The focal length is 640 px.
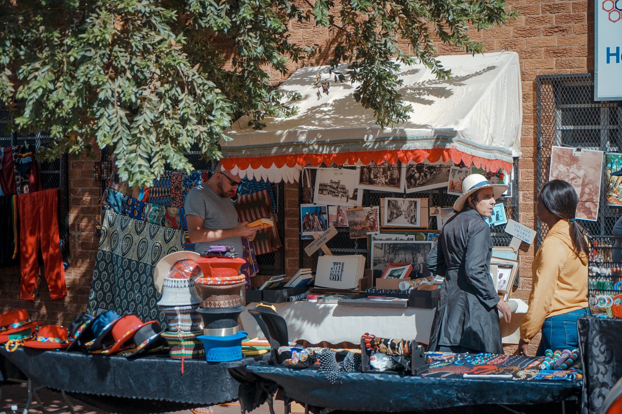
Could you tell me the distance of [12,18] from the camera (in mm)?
4066

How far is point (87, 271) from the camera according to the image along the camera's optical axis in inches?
314

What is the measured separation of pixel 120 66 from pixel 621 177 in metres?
4.51

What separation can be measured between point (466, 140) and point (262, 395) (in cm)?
236

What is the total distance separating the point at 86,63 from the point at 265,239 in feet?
11.1

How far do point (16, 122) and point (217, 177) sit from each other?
2032 mm

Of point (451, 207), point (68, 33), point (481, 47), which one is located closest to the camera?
point (68, 33)

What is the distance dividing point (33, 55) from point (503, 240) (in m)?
4.46

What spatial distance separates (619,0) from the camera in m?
5.77

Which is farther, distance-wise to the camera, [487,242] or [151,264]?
[151,264]

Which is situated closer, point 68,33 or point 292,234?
point 68,33

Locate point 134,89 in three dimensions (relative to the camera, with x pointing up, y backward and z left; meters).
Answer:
(0.75, -4.06, 1.12)

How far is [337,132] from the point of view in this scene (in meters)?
5.00

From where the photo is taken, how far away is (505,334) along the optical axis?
18.6 ft

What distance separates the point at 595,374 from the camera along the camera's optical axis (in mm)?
3111

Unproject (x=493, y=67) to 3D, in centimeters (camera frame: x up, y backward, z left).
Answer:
(127, -582, -166)

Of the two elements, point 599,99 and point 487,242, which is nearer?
point 487,242

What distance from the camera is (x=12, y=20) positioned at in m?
4.07

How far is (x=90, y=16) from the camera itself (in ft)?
13.1

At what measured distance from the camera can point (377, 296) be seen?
19.2 feet

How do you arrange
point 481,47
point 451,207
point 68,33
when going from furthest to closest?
point 451,207 → point 481,47 → point 68,33

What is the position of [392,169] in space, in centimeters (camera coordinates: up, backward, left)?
(39, -651, -83)

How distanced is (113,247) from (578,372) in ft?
18.6
